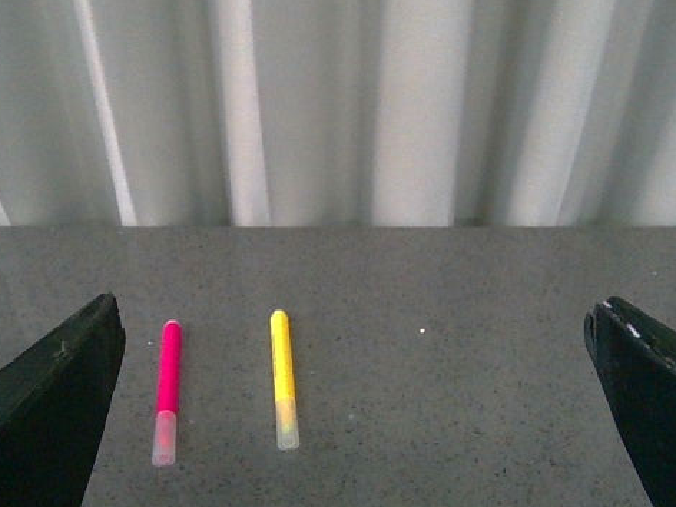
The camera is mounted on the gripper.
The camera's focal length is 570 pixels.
In the wrist cam, what up/down offset separates the end effector's pointing axis from the yellow marker? Reply in plain English.
Answer: Measured in the wrist cam image, the yellow marker's vertical distance from the end effector's aim line is 28 cm down.
Identify whether the yellow marker is left or right of the gripper in the image. Reply in plain English.
Answer: With respect to the fingers, the yellow marker is located on the left.
Sideways and up-down adjustment to point the claw at the pink pen? Reply in plain English.
Answer: To aim the arm at the pink pen, jog it 11 cm left and 28 cm down.
Along the gripper's pointing direction, how far is the fingertip plane from the yellow marker? Reply in plain English.
Answer: The along-axis distance from the fingertips to the yellow marker works out to 26 cm.
find the forward offset of the pink pen from the fingertips along the approach axis
Reply in plain English.
Answer: The approach depth from the fingertips to the pink pen is about 26 cm.
